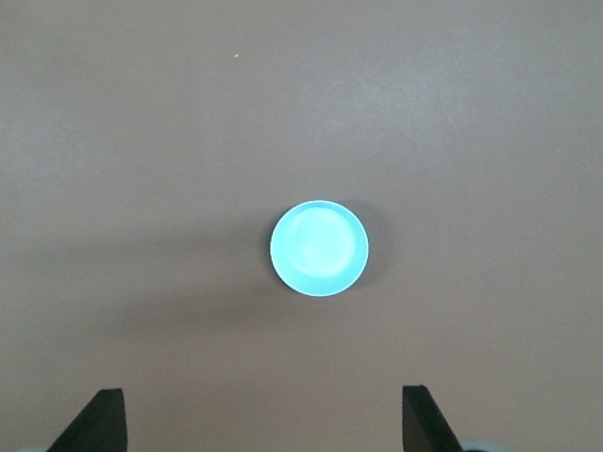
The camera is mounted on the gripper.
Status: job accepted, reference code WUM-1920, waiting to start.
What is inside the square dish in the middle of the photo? The dish is round rather than square, and it looks empty.
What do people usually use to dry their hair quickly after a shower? A hair dryer
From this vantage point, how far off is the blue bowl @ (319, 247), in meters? 0.616
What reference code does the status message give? WUM-1920
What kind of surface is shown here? A plain, greyish-brown flat surface
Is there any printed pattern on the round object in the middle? No, it looks plain, with no pattern or printing on it.
